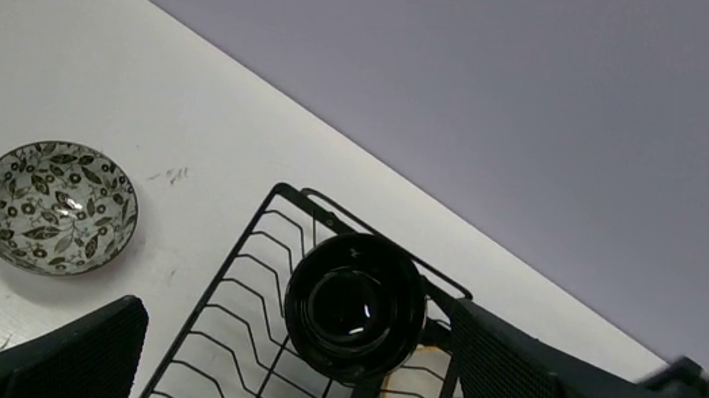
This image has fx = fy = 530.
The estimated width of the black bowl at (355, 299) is 11 centimetres.
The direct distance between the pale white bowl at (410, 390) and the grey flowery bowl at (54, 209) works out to 35 centimetres.
